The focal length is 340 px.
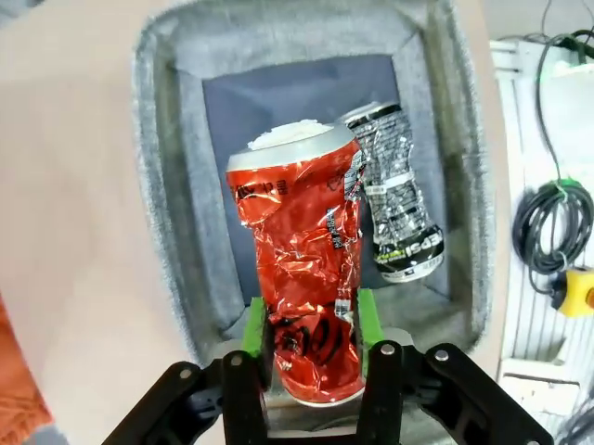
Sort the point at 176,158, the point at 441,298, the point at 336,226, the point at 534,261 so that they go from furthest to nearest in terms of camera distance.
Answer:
the point at 534,261
the point at 441,298
the point at 176,158
the point at 336,226

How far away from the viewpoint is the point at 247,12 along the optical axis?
21.3cm

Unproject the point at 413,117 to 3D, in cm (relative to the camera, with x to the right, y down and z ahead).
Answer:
(9.5, -9.0, 25.5)

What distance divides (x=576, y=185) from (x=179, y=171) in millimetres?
530

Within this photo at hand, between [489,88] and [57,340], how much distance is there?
53.6 centimetres

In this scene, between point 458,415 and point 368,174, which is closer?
point 458,415

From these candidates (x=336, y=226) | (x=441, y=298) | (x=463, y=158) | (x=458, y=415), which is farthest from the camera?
(x=441, y=298)

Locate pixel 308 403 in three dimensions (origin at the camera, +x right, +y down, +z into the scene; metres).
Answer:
(0.005, 0.082, 0.141)

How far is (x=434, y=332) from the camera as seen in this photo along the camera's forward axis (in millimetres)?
247

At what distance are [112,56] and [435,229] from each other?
32.5 cm

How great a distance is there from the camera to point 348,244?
12.9cm

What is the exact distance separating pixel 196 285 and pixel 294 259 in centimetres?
15.7

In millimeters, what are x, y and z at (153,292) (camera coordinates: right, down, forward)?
(-138, 62, 298)

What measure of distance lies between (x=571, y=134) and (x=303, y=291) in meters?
0.46

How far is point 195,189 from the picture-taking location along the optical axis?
26.9 centimetres

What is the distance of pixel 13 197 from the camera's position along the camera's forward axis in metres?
0.28

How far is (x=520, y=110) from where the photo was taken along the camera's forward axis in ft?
1.29

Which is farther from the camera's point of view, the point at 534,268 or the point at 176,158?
the point at 534,268

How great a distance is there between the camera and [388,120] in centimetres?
22.6

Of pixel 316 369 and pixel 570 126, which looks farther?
pixel 570 126

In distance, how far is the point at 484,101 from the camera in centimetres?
26.2

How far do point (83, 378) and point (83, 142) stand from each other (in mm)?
274

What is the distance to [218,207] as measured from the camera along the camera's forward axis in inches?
10.81
